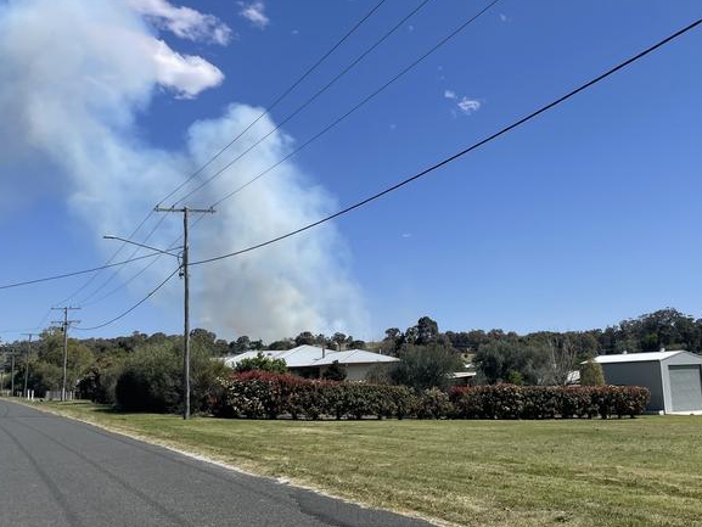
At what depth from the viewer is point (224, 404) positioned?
34154 mm

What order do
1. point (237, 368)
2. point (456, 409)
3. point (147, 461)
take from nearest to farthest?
point (147, 461) < point (456, 409) < point (237, 368)

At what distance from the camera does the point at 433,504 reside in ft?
30.8

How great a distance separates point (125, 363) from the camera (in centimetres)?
4385

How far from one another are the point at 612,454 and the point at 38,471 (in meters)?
12.3

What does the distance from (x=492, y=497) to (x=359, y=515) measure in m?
2.25

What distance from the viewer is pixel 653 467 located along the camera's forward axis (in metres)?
13.8

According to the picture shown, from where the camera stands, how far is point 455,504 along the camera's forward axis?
30.8 ft

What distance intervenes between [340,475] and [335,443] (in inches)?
272

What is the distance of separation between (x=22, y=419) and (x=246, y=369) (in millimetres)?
16777

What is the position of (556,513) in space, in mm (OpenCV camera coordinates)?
(2560, 3108, 8796)

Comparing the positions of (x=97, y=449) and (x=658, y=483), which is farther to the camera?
(x=97, y=449)

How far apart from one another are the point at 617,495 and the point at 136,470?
829 cm

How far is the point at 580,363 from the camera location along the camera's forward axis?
5421 centimetres

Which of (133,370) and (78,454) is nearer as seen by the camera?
(78,454)

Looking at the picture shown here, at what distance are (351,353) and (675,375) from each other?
2919cm

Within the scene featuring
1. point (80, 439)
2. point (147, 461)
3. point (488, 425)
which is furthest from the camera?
point (488, 425)

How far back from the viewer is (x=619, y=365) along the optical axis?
5273 cm

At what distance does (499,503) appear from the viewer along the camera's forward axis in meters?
9.49

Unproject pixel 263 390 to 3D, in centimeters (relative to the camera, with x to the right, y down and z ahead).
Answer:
(-405, 587, 3303)

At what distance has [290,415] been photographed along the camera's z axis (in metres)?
35.1

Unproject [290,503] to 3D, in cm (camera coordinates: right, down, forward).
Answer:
(-83, 327, 970)

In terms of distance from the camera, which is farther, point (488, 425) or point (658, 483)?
point (488, 425)
